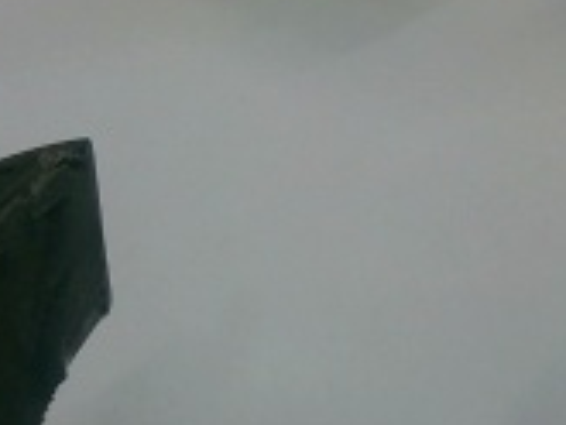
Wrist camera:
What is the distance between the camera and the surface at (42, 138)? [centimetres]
About 26.1 centimetres.

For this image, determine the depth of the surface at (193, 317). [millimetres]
The camera is 206 millimetres from the surface at (193, 317).

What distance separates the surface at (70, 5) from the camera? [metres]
Approximately 0.326 metres.

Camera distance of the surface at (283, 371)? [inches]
Somewhere near 7.6 inches.

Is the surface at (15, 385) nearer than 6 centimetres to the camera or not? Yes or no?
no

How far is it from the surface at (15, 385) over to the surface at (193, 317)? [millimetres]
~127 millimetres

